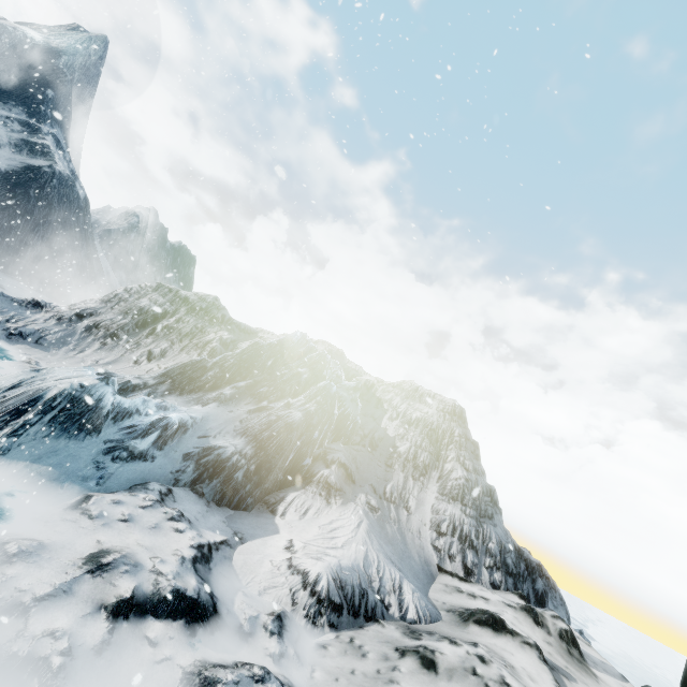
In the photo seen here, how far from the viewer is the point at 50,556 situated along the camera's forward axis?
13.6ft

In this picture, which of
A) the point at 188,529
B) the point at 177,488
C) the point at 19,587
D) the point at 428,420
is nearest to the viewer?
the point at 19,587

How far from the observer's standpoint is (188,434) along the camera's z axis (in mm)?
8406

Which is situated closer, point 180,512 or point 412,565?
point 180,512

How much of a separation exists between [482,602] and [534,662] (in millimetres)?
2002

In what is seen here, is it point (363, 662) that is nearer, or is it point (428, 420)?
point (363, 662)

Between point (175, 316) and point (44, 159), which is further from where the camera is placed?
point (44, 159)

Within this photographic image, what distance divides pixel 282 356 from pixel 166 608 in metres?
9.45

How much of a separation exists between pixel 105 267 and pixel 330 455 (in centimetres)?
4336

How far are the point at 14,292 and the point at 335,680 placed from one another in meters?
27.4

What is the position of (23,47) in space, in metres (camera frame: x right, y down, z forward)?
(-38.27, -35.33, 41.03)

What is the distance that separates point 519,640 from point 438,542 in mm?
3362

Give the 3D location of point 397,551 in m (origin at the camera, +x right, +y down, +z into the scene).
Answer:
(1.34, 5.13, 8.48)

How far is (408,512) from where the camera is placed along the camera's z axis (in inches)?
396

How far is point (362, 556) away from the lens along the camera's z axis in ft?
23.5

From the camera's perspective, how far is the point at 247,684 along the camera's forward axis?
146 inches

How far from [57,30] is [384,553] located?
7358 centimetres

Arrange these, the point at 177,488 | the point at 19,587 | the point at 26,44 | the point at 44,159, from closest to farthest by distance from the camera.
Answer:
the point at 19,587, the point at 177,488, the point at 44,159, the point at 26,44

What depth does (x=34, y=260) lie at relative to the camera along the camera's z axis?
92.4ft

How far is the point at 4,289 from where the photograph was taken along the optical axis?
20.9 meters

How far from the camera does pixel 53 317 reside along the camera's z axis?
13.4 m

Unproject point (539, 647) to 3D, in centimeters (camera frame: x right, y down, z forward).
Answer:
(342, 531, 600)

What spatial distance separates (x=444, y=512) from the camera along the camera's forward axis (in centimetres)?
1017
